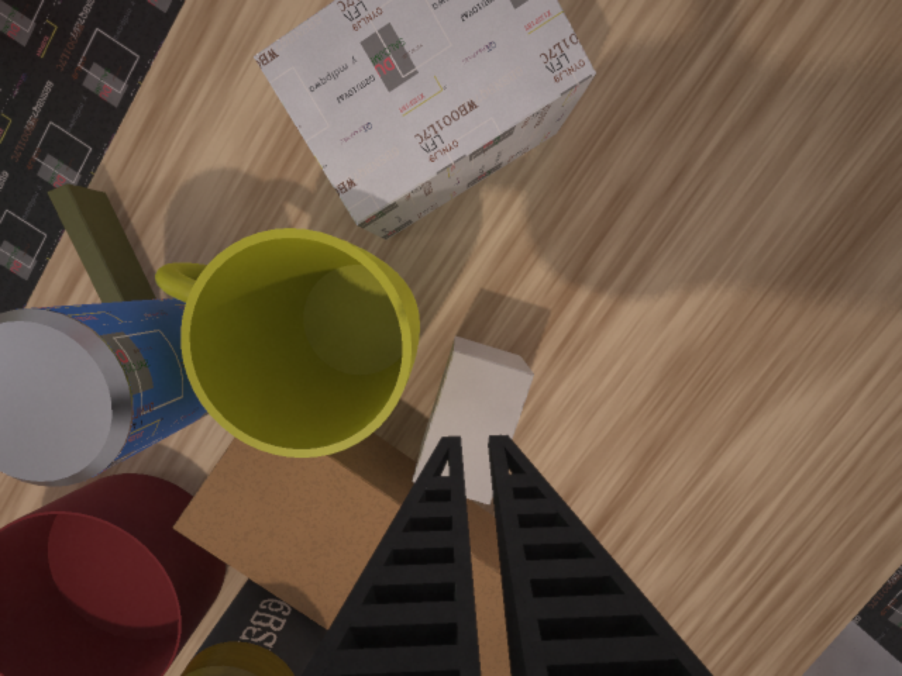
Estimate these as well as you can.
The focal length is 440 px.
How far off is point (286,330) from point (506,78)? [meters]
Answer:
0.167
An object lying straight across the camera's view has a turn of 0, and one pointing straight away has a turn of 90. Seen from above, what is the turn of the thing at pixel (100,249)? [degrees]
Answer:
68
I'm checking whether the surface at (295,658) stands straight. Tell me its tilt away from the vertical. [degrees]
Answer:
0
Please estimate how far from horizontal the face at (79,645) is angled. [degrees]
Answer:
87
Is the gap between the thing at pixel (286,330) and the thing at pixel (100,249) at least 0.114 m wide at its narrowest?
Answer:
No
